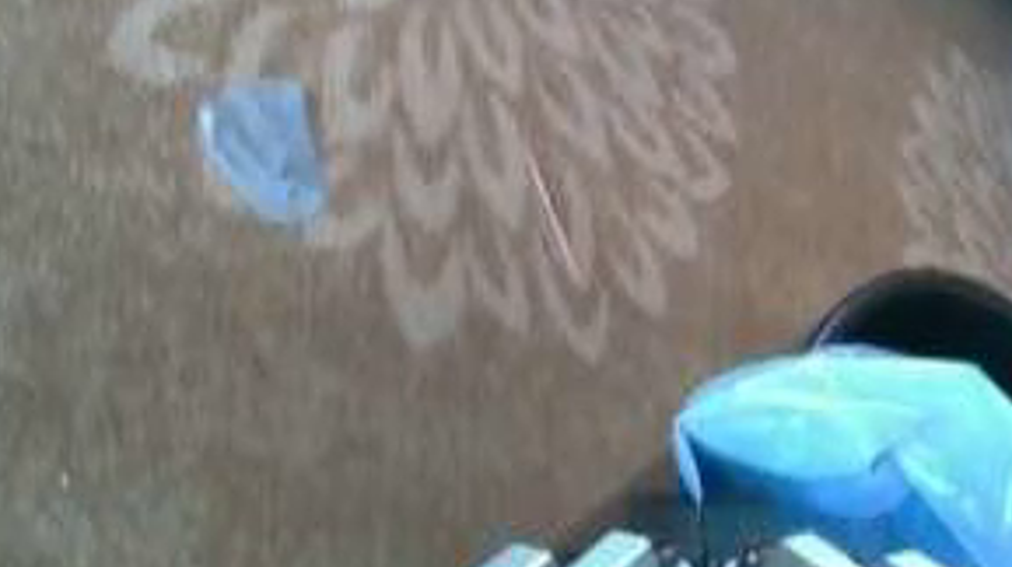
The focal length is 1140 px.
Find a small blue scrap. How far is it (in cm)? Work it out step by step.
Pixel: (253, 127)
Endpoints: (213, 167), (312, 145)
Apparent size = √((312 - 213)² + (167 - 145)²) = 101 px
True size ≈ 4.4 cm
Distance = focal length × true size / apparent size = 1140 × 4.4 / 101 = 49.7 cm
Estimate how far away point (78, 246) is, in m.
0.433
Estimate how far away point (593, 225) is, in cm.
61.3
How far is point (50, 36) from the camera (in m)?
0.459
